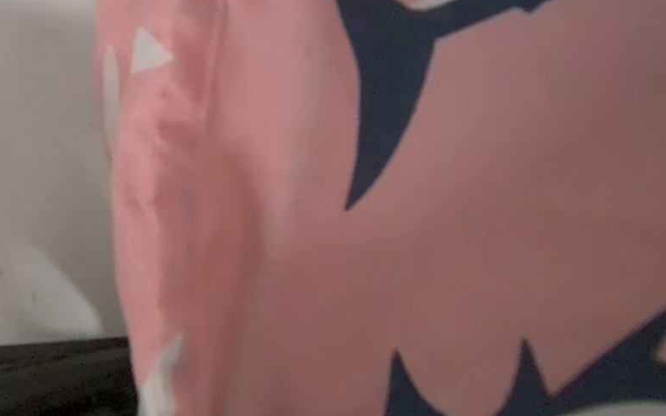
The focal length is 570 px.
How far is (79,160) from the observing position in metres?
0.135

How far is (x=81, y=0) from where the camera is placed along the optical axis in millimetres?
130

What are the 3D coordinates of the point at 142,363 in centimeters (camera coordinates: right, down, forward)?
(-3.3, 2.5, 9.5)

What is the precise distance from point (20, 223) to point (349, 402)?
94 mm

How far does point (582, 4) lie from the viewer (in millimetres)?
107

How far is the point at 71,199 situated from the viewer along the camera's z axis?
0.448 ft

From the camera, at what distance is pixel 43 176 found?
138 mm

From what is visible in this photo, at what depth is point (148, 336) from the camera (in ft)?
0.313

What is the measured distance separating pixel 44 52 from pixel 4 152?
28 mm

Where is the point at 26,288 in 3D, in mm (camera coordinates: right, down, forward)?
(-83, 21, 142)

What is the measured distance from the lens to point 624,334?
114 mm

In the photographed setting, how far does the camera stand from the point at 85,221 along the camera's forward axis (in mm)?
136

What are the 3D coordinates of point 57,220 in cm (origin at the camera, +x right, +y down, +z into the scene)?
(-7.2, 0.3, 13.8)

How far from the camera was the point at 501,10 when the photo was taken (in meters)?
0.107
